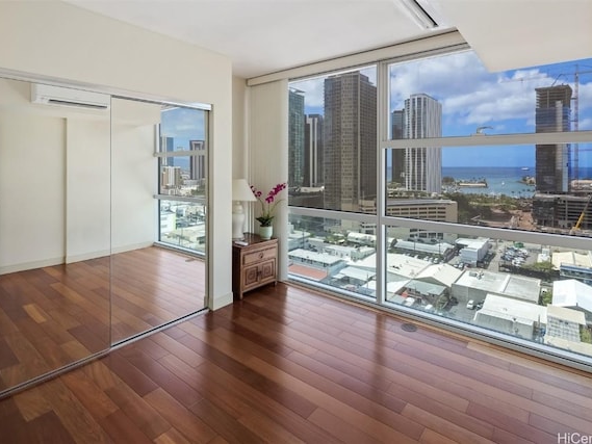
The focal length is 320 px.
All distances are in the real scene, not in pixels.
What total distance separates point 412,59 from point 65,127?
3.21 meters

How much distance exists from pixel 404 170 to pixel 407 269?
1.07 meters

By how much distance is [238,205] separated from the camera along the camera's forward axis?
160 inches

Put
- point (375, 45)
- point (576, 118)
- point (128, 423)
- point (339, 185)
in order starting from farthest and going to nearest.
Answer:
point (339, 185)
point (375, 45)
point (576, 118)
point (128, 423)

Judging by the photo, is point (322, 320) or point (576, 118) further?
point (322, 320)

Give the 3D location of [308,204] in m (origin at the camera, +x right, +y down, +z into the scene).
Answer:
(0.17, -0.23, 4.20)

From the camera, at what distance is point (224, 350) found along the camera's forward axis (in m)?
2.75

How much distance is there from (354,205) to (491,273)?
1.56 metres

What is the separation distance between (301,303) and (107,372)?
76.0 inches

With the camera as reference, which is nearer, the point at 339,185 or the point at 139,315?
the point at 139,315

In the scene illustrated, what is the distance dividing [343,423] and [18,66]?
10.2 feet

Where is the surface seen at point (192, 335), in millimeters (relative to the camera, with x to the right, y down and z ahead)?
(-942, 1043, 3032)

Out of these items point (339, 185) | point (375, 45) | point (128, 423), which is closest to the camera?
point (128, 423)

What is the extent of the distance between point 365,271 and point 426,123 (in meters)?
1.75

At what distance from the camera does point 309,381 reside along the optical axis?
235 cm

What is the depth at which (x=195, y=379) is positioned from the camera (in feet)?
7.82

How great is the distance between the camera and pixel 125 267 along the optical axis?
319cm

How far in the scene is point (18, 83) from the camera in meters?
2.34

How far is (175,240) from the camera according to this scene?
11.7ft

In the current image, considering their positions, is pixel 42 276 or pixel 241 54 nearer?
pixel 42 276

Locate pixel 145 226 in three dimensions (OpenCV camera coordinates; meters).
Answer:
(-1.50, 0.04, 3.32)

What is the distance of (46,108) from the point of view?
2.57 meters

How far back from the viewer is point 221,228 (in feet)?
11.8
